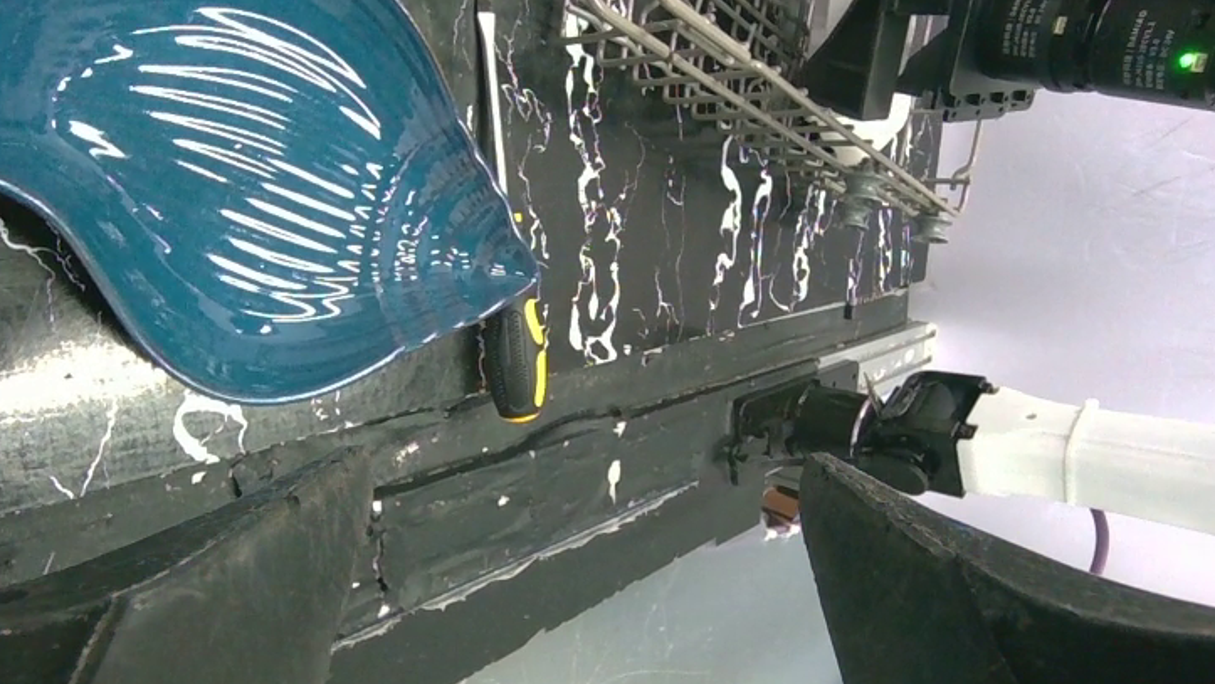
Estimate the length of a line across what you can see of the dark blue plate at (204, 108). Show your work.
Physical size ≈ 14.3 cm
Opposite edges: (60, 233), (426, 48)
Apparent size = √((426 - 60)² + (233 - 48)²) = 410 px
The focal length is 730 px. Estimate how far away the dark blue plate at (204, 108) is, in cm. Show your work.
Distance = focal length × physical size / apparent size = 730 × 14.3 / 410 = 25.5 cm
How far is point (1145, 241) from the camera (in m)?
0.650
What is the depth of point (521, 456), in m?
0.406
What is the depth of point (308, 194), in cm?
27.4
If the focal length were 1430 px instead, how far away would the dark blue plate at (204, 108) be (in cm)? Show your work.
Distance = focal length × physical size / apparent size = 1430 × 14.3 / 410 = 49.9 cm
